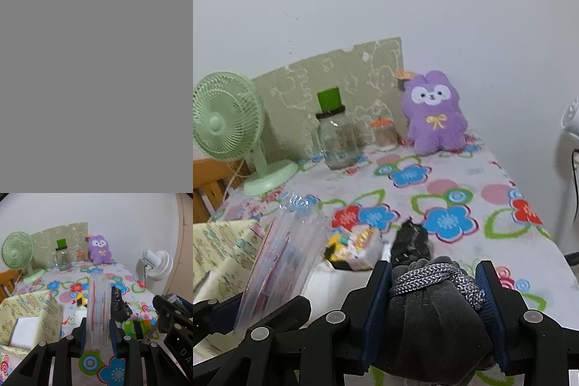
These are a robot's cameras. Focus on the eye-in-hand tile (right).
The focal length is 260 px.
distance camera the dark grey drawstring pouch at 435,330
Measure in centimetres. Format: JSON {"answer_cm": 8}
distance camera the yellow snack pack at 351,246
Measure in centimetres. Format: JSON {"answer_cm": 30}
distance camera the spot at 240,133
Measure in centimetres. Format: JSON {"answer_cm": 50}
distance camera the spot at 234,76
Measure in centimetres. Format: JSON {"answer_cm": 44}
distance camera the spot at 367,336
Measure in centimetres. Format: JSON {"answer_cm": 7}
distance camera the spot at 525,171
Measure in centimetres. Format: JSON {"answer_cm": 72}
